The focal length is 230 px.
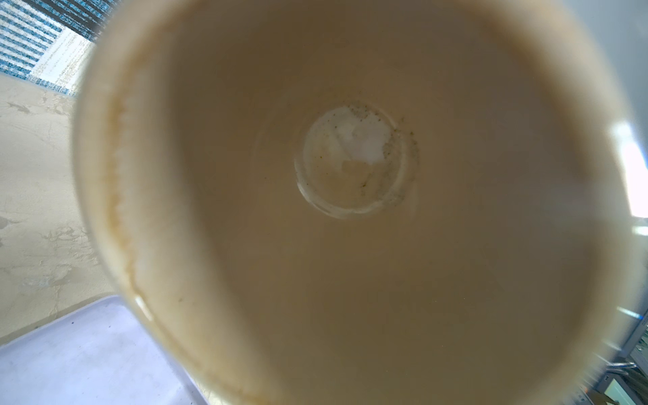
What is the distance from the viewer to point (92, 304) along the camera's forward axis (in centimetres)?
26.4

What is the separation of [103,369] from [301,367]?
309 mm

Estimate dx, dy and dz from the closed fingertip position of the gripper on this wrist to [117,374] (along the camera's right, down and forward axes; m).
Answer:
(-0.213, 0.135, 0.157)

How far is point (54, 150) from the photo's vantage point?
0.36 meters

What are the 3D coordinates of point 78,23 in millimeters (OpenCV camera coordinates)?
(-425, -295, 413)

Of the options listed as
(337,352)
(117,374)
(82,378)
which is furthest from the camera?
(117,374)

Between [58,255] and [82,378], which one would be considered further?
[58,255]

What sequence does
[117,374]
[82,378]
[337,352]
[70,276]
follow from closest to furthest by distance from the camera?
[337,352]
[82,378]
[117,374]
[70,276]

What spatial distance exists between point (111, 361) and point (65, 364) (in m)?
0.04

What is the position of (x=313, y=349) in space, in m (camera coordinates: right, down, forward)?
(0.001, 0.046, 0.072)

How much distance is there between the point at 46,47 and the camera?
1.334 feet

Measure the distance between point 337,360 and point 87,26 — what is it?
65.4cm

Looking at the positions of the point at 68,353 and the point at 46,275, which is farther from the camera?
the point at 46,275

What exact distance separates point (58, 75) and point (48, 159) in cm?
23.0

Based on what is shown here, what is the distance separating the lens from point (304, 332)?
7.6 cm

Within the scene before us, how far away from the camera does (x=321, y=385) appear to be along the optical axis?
63mm

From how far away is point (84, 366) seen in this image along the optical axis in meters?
0.23

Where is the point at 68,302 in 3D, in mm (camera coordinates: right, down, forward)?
(-274, 114, 256)

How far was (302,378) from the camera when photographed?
66mm

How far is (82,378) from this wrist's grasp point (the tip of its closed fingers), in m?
0.29

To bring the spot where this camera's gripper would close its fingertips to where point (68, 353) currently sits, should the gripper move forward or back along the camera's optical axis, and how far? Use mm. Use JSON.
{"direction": "forward", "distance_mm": 135}

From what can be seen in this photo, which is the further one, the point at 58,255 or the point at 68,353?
the point at 58,255

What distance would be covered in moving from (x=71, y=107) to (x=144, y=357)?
46.6 centimetres

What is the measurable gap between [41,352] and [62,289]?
2.56 inches

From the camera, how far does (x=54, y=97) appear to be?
423mm

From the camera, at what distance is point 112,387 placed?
0.24 meters
